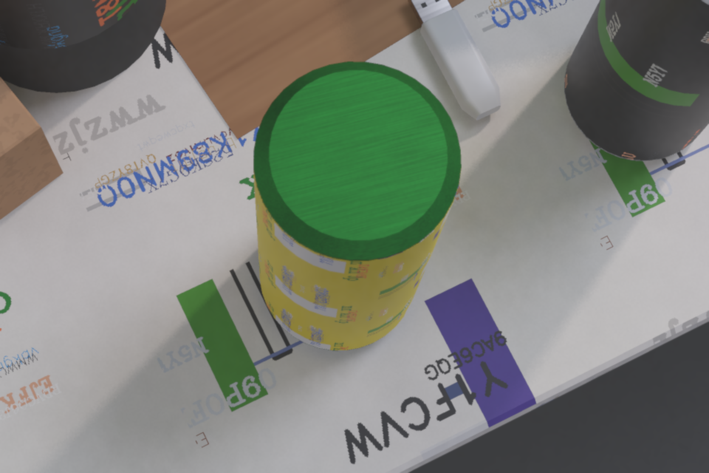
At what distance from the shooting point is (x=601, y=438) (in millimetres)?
1275

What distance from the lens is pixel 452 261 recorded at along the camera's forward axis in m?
0.495

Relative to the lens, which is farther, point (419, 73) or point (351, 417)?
point (419, 73)

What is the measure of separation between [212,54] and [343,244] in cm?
17.3

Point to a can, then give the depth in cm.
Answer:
[350,199], 35.9 cm

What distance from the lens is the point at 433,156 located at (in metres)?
0.363

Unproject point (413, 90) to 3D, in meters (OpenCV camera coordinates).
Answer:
(0.015, -0.037, 0.367)

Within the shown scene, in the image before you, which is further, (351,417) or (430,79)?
(430,79)

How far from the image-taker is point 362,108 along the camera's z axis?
0.365 meters

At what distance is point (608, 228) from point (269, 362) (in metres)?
0.126

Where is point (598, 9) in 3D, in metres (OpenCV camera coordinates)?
(0.077, -0.072, 0.456)

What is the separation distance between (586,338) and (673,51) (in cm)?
11.7

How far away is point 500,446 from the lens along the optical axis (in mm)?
1269

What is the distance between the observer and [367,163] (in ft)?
1.185

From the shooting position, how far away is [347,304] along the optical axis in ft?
1.345

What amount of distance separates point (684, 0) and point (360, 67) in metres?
0.092

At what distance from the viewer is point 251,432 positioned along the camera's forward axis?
0.476m

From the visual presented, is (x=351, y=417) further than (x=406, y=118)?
Yes
